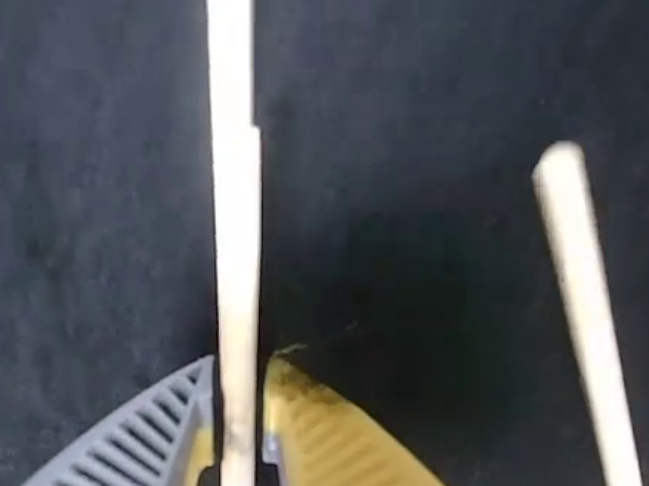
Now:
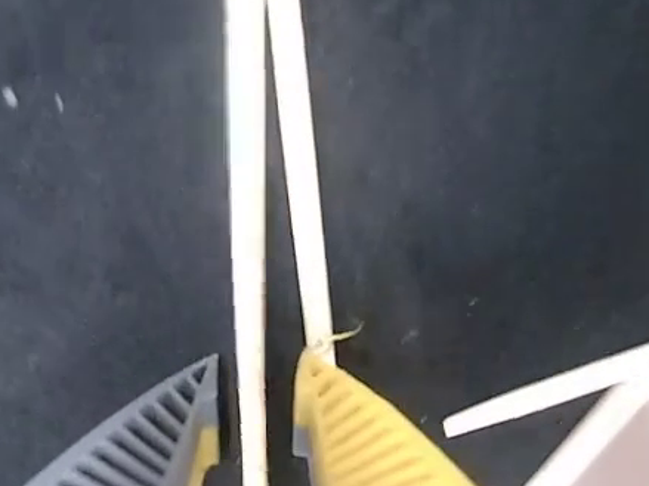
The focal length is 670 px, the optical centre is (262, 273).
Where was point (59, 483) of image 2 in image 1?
on the gripper
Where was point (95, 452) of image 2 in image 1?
on the gripper
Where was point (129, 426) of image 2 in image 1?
on the gripper
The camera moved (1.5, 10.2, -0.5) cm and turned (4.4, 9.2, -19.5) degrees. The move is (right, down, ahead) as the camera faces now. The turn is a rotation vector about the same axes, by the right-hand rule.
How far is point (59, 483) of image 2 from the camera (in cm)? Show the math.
Match in image 1: it moves with the camera, so can't triangulate
Depth by eye ≈ 9.4 cm
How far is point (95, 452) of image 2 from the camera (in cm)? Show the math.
Match in image 1: it moves with the camera, so can't triangulate
Depth by eye ≈ 10.1 cm
